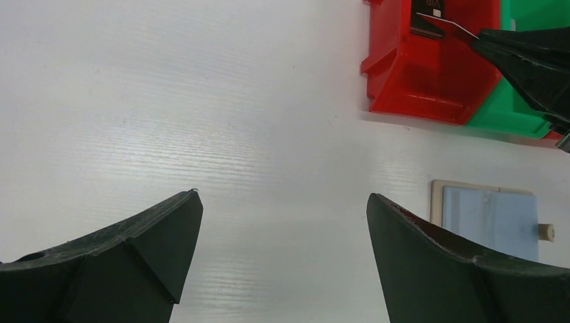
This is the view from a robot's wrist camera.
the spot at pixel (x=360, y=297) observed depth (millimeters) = 332
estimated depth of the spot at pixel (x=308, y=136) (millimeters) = 336
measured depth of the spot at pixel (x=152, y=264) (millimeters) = 100
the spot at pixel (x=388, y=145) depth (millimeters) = 360
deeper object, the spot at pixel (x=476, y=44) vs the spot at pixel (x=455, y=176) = spot at pixel (x=455, y=176)
